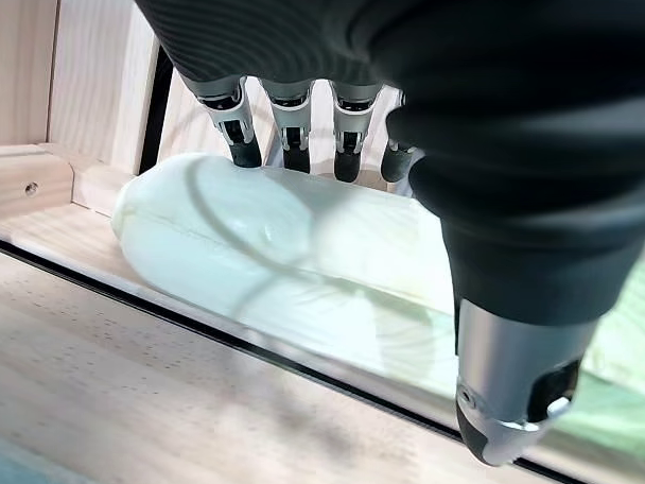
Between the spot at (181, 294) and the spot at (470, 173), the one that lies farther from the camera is the spot at (181, 294).
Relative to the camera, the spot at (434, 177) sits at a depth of 6.3 centimetres.
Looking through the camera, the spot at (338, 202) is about 13.7 centimetres away.
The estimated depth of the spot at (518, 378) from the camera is 6.9 centimetres.
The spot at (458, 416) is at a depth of 8.6 centimetres.
